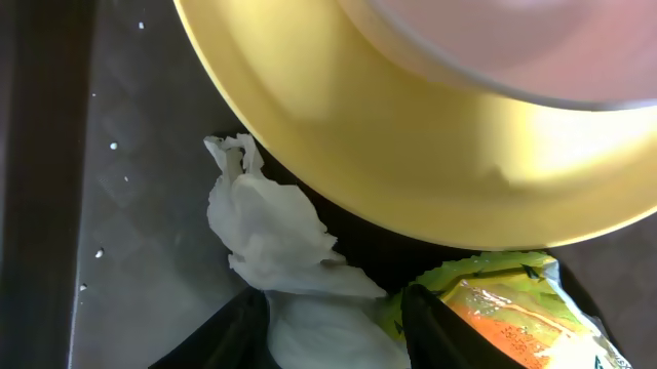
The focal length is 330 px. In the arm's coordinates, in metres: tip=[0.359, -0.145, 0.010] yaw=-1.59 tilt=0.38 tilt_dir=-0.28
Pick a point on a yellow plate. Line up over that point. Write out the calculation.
Yellow plate: pixel (412, 133)
Spot straight below the gripper: (327, 303)
Error right in the image ≈ 0.026 m
Error up in the image ≈ 0.050 m
Image right, in the arm's axes = (cos(yaw), sin(yaw)) = (cos(-1.59), sin(-1.59)) = (-0.019, -1.000)
Image up, in the arm's axes = (-sin(yaw), cos(yaw)) = (1.000, -0.019)
Move = error right × image right + error up × image up = 0.026 × (-0.019, -1.000) + 0.050 × (1.000, -0.019) = (0.050, -0.027) m
Target = tip + move = (0.359, -0.145) + (0.050, -0.027) = (0.409, -0.172) m
Distance to move = √(0.050² + (-0.027)²) = 0.057 m
Lined up before moving (within 0.02 m)? 0.057 ≥ 0.02, so no
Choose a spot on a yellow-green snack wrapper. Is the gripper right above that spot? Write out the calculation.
Yellow-green snack wrapper: pixel (513, 306)
Spot straight below the gripper: (327, 303)
Error right in the image ≈ 0.052 m
Error up in the image ≈ 0.000 m
Image right, in the arm's axes = (cos(yaw), sin(yaw)) = (cos(-1.59), sin(-1.59)) = (-0.019, -1.000)
Image up, in the arm's axes = (-sin(yaw), cos(yaw)) = (1.000, -0.019)
Move = error right × image right + error up × image up = 0.052 × (-0.019, -1.000) + 0.000 × (1.000, -0.019) = (-0.001, -0.052) m
Target = tip + move = (0.359, -0.145) + (-0.001, -0.052) = (0.358, -0.197) m
Distance to move = √((-0.001)² + (-0.052)²) = 0.052 m
Lined up (within 0.02 m)? 0.052 ≥ 0.02, so no
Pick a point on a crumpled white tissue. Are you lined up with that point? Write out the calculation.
Crumpled white tissue: pixel (273, 231)
Spot straight below the gripper: (327, 303)
Error right in the image ≈ -0.014 m
Error up in the image ≈ 0.023 m
Image right, in the arm's axes = (cos(yaw), sin(yaw)) = (cos(-1.59), sin(-1.59)) = (-0.019, -1.000)
Image up, in the arm's axes = (-sin(yaw), cos(yaw)) = (1.000, -0.019)
Move = error right × image right + error up × image up = -0.014 × (-0.019, -1.000) + 0.023 × (1.000, -0.019) = (0.023, 0.014) m
Target = tip + move = (0.359, -0.145) + (0.023, 0.014) = (0.382, -0.131) m
Distance to move = √(0.023² + 0.014²) = 0.027 m
Lined up (within 0.02 m)? 0.027 ≥ 0.02, so no
